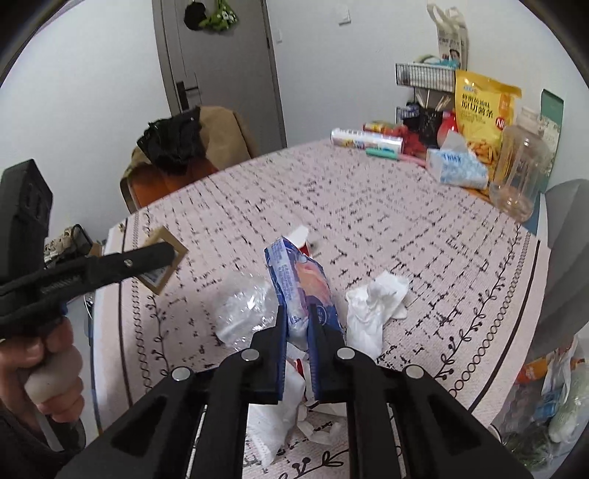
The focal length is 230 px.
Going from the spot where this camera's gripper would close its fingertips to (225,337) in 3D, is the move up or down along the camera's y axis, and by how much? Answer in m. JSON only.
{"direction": "down", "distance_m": 0.039}

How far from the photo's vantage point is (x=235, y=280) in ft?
0.868

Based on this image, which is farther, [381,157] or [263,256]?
[381,157]

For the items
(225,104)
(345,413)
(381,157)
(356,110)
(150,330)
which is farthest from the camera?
(225,104)

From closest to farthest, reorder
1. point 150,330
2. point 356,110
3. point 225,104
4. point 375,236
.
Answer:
point 150,330
point 375,236
point 356,110
point 225,104

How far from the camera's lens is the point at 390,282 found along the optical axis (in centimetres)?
19.9

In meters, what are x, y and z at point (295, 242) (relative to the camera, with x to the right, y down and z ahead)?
(0.001, -0.012, 0.261)

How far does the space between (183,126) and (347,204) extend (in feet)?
2.269

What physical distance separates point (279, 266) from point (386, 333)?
0.130 m

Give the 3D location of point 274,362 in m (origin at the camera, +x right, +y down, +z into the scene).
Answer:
(-0.007, 0.040, 0.076)

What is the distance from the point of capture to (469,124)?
385 millimetres

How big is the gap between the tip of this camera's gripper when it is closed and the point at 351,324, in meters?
0.087

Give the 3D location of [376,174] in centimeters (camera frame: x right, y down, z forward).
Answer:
(17.0, -16.1, 42.6)

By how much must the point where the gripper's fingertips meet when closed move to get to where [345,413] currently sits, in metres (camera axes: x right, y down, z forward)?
(0.040, 0.093, 0.016)

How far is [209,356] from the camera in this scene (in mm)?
194

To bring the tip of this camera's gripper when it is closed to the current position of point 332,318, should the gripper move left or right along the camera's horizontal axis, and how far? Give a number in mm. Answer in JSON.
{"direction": "right", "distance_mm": 23}

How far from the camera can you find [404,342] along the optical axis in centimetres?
18.3

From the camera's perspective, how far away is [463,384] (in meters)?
0.137

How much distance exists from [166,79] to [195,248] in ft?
5.134

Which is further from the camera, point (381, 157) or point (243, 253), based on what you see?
point (381, 157)

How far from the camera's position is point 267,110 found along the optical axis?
1.608 meters

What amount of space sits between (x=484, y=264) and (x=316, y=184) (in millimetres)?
322

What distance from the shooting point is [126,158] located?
1.197 metres

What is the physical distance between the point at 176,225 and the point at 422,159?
0.576m

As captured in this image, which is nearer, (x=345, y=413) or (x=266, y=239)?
(x=345, y=413)

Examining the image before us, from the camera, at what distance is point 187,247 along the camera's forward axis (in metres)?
0.323

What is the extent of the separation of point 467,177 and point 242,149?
67.4cm
